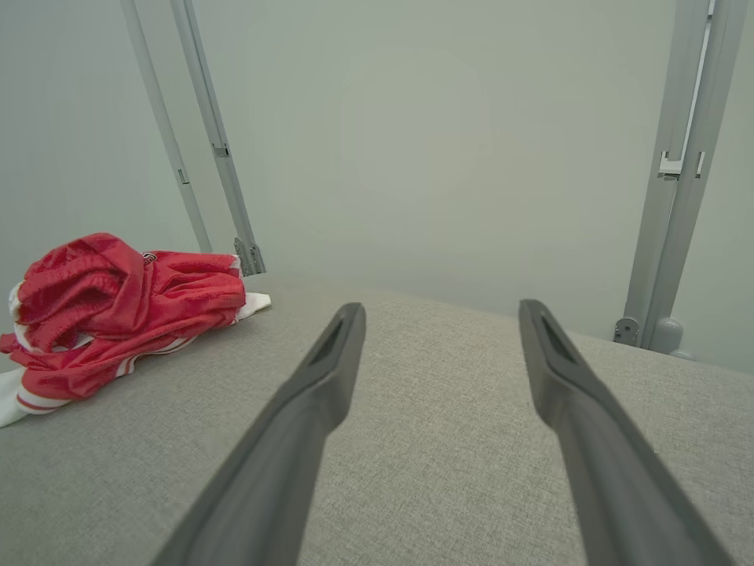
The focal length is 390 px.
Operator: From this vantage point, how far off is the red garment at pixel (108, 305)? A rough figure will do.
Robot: approx. 35 centimeters
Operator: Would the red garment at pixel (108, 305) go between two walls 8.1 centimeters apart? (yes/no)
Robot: no
